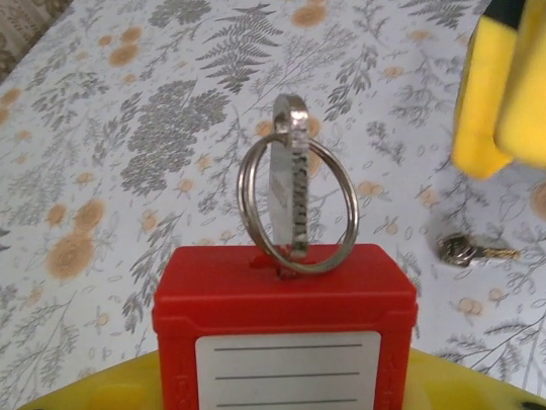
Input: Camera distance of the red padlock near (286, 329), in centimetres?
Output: around 5.5 centimetres
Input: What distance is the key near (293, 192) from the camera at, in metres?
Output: around 0.060 metres
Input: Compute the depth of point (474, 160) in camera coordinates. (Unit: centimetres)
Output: around 16.4 centimetres
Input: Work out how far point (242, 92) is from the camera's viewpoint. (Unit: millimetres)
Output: around 419 millimetres
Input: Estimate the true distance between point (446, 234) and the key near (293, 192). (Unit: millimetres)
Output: around 260 millimetres
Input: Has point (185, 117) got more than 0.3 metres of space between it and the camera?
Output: yes
